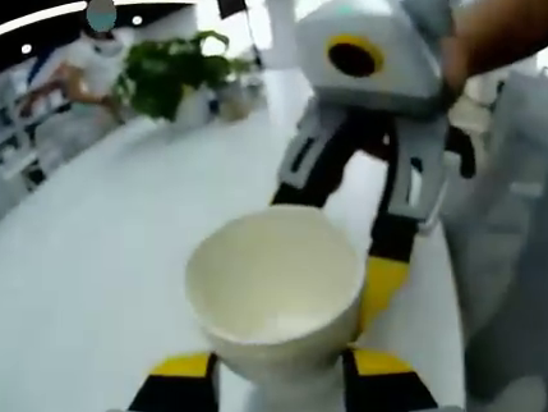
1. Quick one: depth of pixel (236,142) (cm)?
57.1
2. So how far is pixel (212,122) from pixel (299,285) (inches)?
28.7
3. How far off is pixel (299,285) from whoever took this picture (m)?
0.129
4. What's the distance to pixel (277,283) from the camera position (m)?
0.130
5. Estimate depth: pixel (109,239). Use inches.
13.7
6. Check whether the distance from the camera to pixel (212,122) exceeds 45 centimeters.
yep
